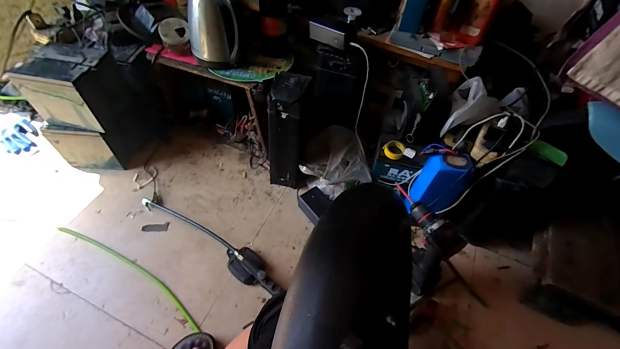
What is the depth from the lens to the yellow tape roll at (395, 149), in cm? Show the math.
Edge pixels: (382, 149), (405, 149)
Actual size across the line of sight ≈ 6.7 cm
Size in pixels = 405 - 382 = 23 px
Focal length ≈ 310 px
Distance = focal length · actual size / size in pixels = 310 · 6.7 / 23 = 90.3 cm
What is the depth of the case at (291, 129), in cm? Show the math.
Edge pixels: (292, 73), (277, 185)
Actual size across the line of sight ≈ 32.9 cm
Size in pixels = √((292 - 277)² + (185 - 73)²) = 113 px
Distance = focal length · actual size / size in pixels = 310 · 32.9 / 113 = 90.3 cm
